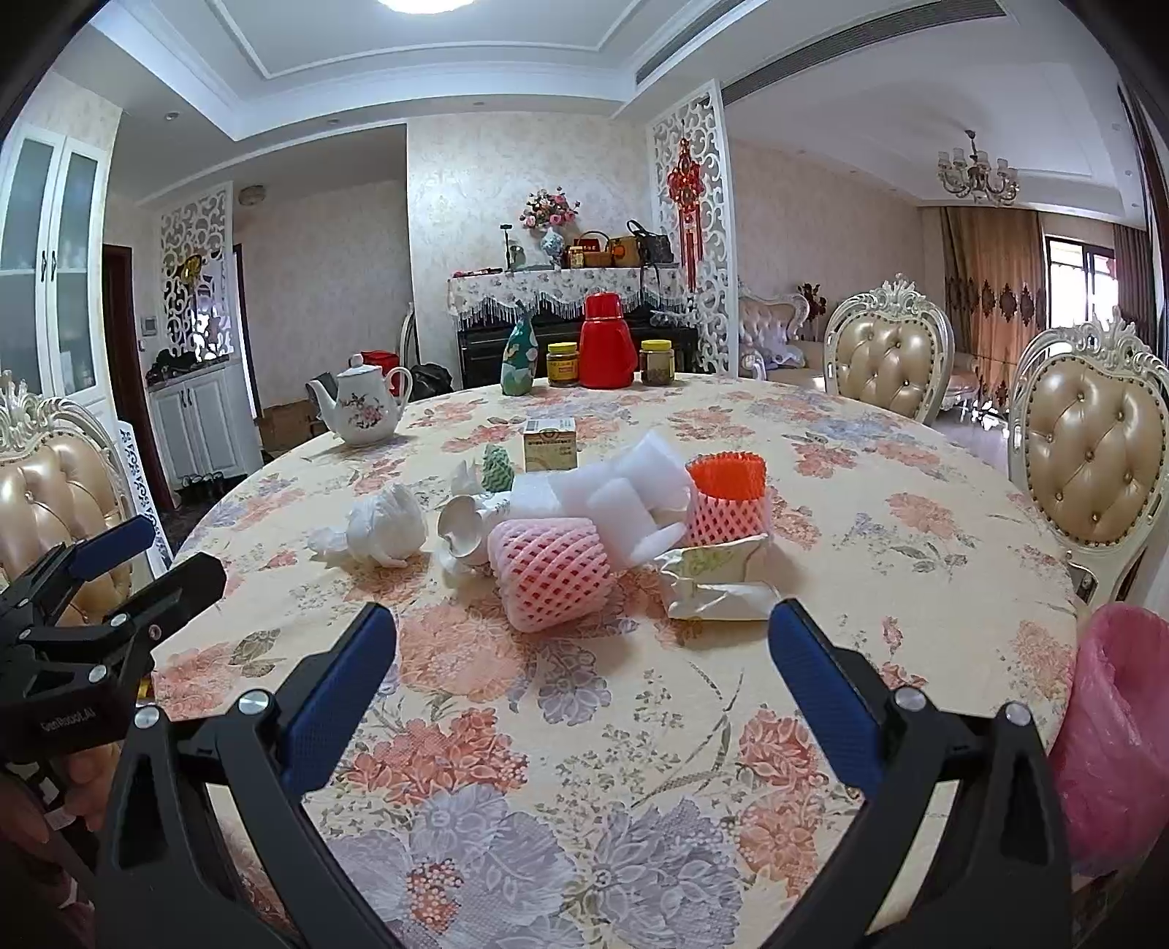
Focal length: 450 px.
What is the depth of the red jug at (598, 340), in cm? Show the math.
True size ≈ 13.0 cm
Edges: (579, 340), (631, 340)
Size in pixels = 631 - 579 = 52 px
Depth = focal length × true size / size in pixels = 450 × 13.0 / 52 = 112.5 cm
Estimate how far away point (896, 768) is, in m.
0.049
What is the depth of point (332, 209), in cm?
304.3
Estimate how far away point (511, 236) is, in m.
2.742
